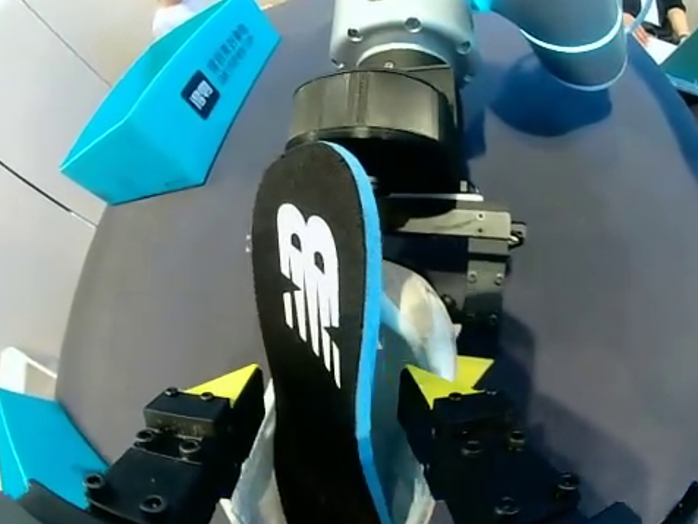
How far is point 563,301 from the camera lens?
0.582 ft

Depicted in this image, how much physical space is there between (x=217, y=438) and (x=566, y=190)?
0.894ft

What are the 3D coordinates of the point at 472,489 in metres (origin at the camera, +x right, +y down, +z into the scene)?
(0.028, 0.051, 0.051)

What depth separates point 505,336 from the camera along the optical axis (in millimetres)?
185

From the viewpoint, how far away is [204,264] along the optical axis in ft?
0.998

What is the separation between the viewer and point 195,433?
69 millimetres

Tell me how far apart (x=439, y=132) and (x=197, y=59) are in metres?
0.390

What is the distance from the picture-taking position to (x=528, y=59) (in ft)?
0.868

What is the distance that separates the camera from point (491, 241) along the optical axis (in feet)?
0.441

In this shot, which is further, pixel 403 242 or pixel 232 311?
pixel 232 311

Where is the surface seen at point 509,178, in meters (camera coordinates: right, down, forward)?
(0.133, -0.067, 0.225)

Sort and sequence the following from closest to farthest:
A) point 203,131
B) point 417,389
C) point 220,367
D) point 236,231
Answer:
1. point 417,389
2. point 220,367
3. point 236,231
4. point 203,131

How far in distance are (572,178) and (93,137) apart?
2.359 feet

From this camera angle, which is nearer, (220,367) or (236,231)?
(220,367)

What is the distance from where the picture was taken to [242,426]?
0.089 m

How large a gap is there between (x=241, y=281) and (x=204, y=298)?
49 mm

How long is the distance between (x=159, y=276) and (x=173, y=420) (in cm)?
31.7

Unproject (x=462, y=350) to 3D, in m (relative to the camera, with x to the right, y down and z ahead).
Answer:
(0.058, 0.045, 0.148)

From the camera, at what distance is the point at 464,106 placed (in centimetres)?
26.8

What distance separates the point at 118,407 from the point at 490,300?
0.414 meters

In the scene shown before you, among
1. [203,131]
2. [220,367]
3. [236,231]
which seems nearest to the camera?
[220,367]

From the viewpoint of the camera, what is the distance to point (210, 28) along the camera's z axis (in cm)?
32.1

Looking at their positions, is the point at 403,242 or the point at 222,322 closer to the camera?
the point at 403,242
